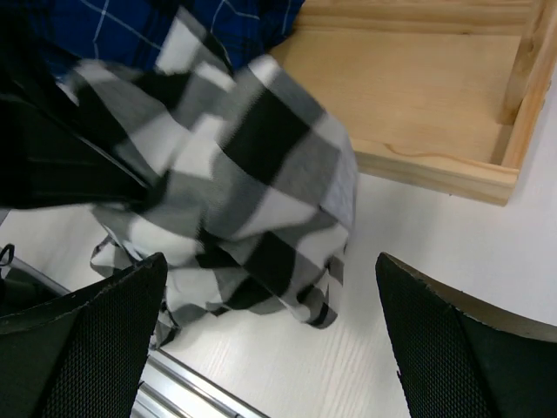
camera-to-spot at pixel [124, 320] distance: 10.7 centimeters
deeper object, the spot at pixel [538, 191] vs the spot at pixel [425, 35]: the spot at pixel [425, 35]
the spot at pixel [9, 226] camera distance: 66.5 centimeters
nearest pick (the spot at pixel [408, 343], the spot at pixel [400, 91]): the spot at pixel [408, 343]
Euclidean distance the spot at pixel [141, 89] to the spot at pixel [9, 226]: 63.7 centimeters
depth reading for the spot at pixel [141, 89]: 22.0 centimeters
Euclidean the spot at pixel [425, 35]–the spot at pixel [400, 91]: 9.5 centimeters
